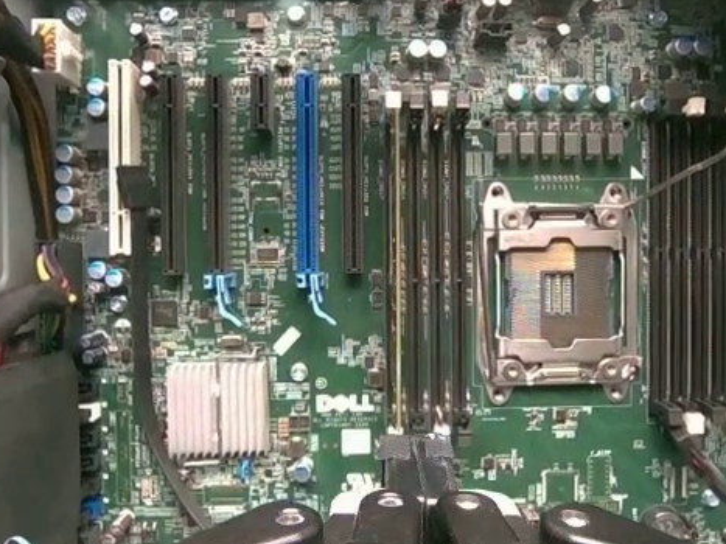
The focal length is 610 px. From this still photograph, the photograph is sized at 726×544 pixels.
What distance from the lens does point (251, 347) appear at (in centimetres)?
28.4

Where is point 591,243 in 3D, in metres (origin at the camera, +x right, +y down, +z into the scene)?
(0.105, -0.013, 0.280)

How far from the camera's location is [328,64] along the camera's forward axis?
0.28 metres

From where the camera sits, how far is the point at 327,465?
0.29m

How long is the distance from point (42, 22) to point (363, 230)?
0.532 ft

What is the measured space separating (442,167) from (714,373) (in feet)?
0.53

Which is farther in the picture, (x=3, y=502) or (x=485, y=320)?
(x=485, y=320)

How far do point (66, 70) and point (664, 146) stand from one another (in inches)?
10.74

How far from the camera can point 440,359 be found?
11.16 inches

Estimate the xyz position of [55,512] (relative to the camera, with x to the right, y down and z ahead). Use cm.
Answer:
(-12.0, 9.4, 24.1)

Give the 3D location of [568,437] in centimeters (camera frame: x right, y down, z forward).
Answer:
(9.7, 7.8, 28.8)

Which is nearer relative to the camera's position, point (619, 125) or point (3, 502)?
point (3, 502)

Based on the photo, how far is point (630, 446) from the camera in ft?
0.95

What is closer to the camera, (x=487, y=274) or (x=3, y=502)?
(x=3, y=502)

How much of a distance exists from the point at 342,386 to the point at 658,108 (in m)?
0.20

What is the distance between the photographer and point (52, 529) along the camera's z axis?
0.24 m

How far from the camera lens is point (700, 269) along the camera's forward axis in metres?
0.28

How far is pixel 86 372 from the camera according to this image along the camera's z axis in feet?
0.93

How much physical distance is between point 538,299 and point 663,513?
0.393ft

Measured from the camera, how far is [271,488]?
286 mm

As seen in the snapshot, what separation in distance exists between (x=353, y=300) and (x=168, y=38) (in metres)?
0.15
